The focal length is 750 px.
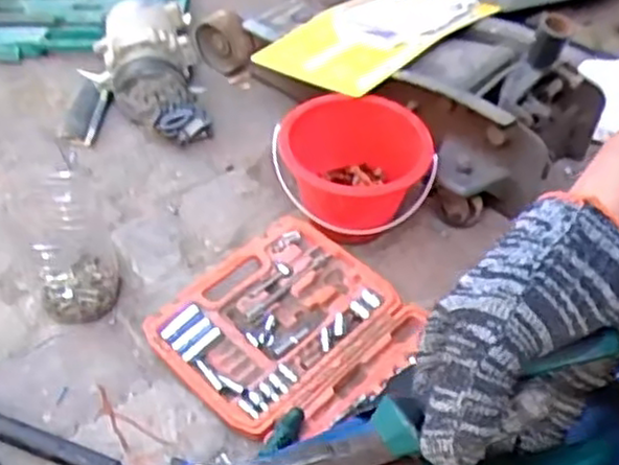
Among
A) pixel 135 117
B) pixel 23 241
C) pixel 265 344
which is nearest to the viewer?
pixel 265 344

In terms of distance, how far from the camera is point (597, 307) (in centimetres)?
28.1

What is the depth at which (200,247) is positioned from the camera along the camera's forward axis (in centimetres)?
92.5

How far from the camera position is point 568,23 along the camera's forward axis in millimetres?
1280

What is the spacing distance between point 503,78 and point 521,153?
0.101 meters

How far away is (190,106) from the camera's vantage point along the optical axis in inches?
40.52

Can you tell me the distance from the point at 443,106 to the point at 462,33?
0.176 meters

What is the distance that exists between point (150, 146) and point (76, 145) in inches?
3.79

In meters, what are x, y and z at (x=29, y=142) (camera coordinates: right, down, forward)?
(-0.376, -0.121, 1.022)

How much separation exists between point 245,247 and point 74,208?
0.197 metres

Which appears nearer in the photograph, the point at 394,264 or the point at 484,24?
the point at 394,264

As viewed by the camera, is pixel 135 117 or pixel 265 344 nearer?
pixel 265 344

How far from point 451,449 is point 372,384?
53.0cm

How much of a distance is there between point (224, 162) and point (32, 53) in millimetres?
363

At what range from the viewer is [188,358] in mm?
797

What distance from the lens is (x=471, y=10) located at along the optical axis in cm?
107.7

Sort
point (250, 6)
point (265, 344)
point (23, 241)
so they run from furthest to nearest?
point (250, 6) → point (23, 241) → point (265, 344)

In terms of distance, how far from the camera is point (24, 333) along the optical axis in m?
0.836

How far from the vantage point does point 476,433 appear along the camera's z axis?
26.3 centimetres

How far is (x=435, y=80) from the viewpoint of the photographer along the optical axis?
964 mm

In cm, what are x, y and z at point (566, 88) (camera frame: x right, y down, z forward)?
(34.3, -19.3, 99.9)

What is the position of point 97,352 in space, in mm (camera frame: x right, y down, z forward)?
(-231, 131, 823)

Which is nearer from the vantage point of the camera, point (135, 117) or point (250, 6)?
point (135, 117)
